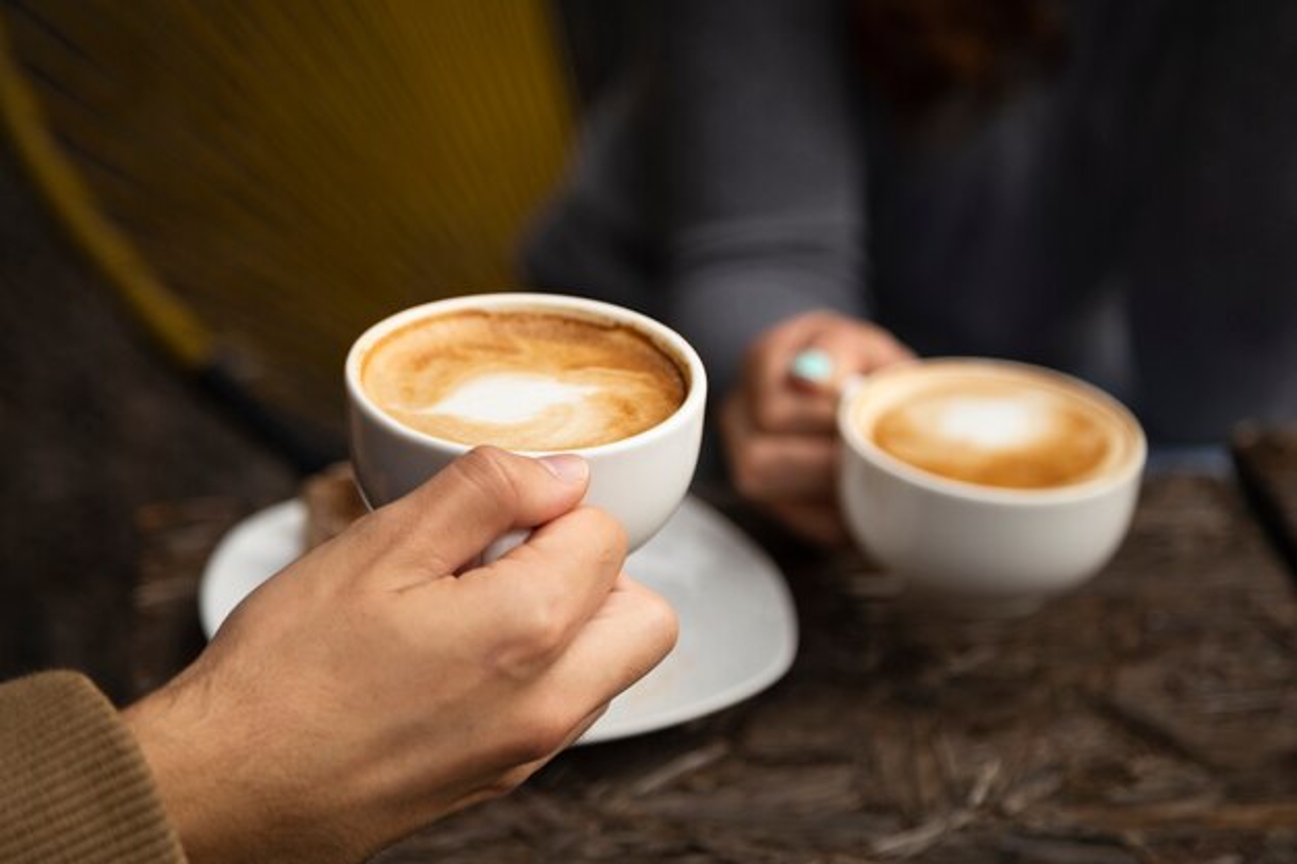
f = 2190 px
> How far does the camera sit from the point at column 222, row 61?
About 87.6 cm.
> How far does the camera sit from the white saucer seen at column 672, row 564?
About 59.6 cm.
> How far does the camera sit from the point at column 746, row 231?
About 81.2 cm.
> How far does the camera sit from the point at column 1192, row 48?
About 80.9 cm.
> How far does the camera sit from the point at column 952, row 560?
About 56.2 cm.
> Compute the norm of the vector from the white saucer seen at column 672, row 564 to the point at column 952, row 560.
About 7.9 cm.
